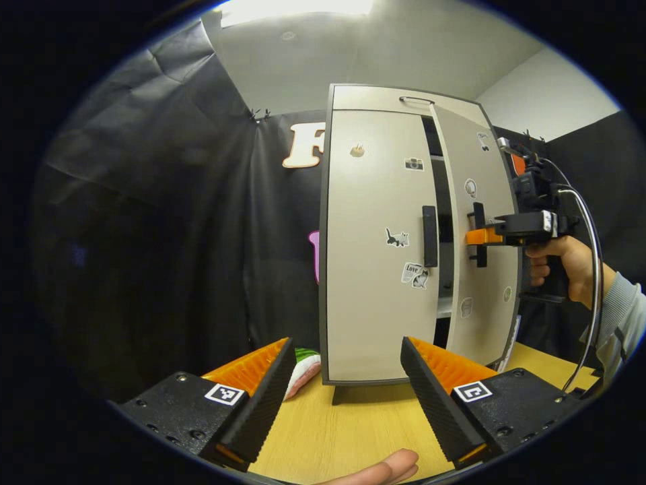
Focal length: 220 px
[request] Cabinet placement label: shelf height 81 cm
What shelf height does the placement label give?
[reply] 81 cm
[request] What is the depth value of the point at (403, 100)?
[reply] 47.0 cm
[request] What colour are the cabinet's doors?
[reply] The cabinet's doors are beige.
[request] Distance between the beige double-door shoe cabinet at (373, 202) and the black bar handle at (430, 236) please
[reply] 14.3 cm
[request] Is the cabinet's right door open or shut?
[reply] Partly open
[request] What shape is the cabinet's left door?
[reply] A tall rectangle
